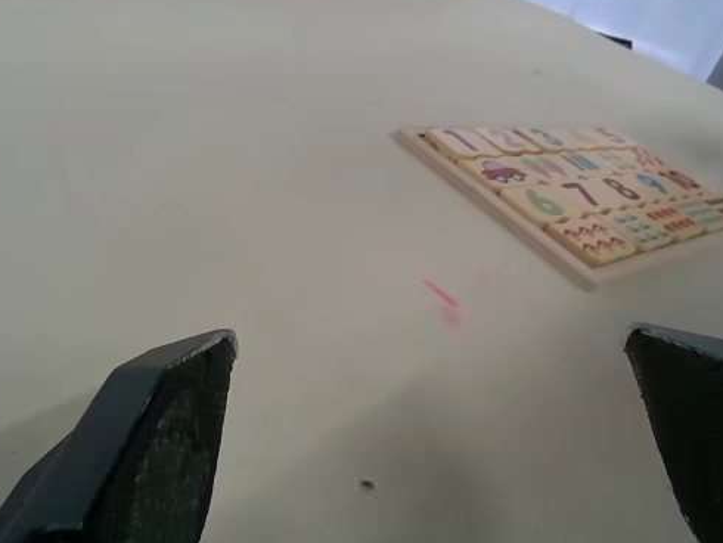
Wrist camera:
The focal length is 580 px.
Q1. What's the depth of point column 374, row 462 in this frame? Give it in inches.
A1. Approximately 5.1 in.

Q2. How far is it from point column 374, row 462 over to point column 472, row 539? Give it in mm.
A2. My estimate is 26 mm.

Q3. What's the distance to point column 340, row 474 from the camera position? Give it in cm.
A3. It's roughly 12.4 cm from the lens.

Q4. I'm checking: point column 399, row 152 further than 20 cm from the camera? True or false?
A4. True.

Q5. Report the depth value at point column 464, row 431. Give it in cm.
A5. 14.4 cm from the camera.

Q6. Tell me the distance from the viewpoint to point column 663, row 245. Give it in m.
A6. It's 0.269 m away.

